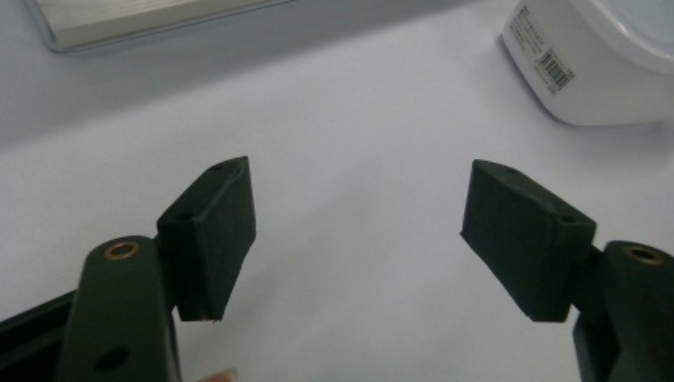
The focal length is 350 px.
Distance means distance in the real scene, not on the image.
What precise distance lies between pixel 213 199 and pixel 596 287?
0.276 feet

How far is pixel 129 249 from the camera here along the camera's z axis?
0.073 m

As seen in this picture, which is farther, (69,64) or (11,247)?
(69,64)

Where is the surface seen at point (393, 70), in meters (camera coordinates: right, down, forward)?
(0.037, -0.078, 0.224)

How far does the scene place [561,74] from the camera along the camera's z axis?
0.215m

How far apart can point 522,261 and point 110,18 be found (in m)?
0.213

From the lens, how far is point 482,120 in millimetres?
221

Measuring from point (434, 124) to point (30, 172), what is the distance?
200mm

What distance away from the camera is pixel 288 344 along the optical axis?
0.437 feet

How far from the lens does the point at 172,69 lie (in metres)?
0.184

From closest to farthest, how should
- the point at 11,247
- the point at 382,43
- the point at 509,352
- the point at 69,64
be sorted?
1. the point at 11,247
2. the point at 509,352
3. the point at 69,64
4. the point at 382,43

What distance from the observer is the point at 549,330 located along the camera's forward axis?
0.526 feet

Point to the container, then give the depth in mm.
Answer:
[592, 61], 196 mm

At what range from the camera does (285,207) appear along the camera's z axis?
160 mm

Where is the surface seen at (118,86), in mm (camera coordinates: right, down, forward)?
(-110, -52, 171)

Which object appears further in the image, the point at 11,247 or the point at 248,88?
the point at 248,88

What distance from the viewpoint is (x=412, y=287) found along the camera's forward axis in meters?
0.156

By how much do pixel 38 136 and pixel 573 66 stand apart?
28.5cm
